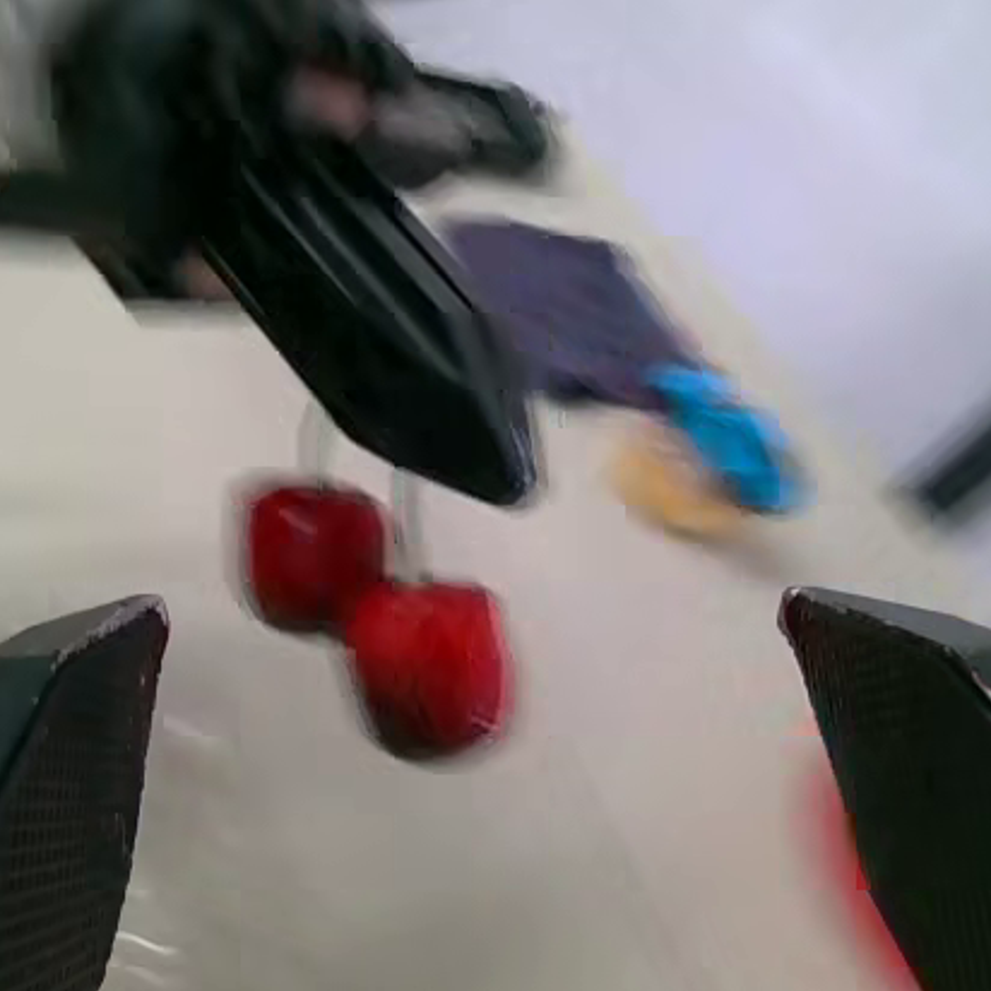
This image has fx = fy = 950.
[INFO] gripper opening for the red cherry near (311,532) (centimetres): 2
